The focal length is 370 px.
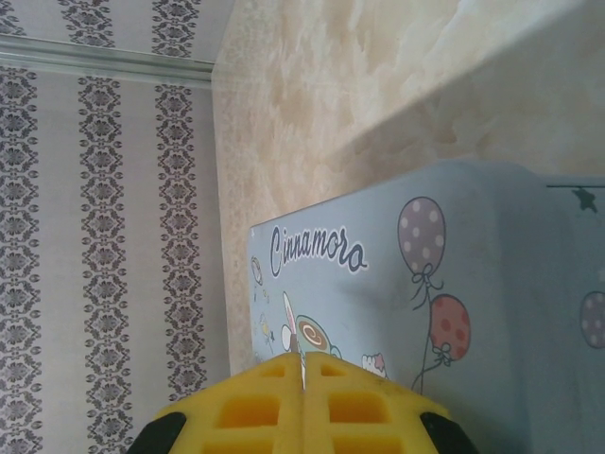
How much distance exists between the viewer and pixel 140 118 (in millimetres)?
718

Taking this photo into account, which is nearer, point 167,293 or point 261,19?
point 261,19

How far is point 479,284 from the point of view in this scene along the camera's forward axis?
0.068 m

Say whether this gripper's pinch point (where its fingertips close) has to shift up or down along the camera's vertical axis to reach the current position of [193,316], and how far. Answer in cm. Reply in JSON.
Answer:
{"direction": "down", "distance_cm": 12.8}

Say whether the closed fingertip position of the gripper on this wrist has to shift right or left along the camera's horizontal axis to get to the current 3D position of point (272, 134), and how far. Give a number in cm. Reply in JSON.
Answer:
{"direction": "left", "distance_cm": 3.3}

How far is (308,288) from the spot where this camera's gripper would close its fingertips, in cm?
4.7

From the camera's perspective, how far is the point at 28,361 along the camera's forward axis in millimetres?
604

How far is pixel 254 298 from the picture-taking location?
20.5 centimetres

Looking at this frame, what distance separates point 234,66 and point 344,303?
51.6cm

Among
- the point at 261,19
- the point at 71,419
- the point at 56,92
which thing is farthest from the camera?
the point at 56,92

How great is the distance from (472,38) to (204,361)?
2.271ft

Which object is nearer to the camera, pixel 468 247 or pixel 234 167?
pixel 468 247

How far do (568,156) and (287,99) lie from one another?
0.896 ft

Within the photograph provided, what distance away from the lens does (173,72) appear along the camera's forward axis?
2.403 ft

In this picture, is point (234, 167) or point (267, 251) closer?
point (267, 251)

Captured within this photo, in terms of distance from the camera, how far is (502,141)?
147 millimetres

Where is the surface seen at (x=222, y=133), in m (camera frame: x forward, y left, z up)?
(0.642, 0.139, 0.168)

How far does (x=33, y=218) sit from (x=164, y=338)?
30.7 cm

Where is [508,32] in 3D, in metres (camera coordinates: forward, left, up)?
(0.142, -0.079, 0.077)

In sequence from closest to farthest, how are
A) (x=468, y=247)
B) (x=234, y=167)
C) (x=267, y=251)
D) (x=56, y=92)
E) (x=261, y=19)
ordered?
(x=468, y=247) < (x=267, y=251) < (x=261, y=19) < (x=234, y=167) < (x=56, y=92)

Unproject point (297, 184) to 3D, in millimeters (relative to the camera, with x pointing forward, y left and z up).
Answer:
(342, 5, 42)

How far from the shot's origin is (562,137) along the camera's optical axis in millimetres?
125

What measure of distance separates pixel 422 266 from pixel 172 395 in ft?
2.355

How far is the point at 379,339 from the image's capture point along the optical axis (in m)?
0.098

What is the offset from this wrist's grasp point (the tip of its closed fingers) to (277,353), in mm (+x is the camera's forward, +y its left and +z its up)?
(81, 12, -22)

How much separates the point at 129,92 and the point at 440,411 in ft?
2.631

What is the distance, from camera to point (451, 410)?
0.247 feet
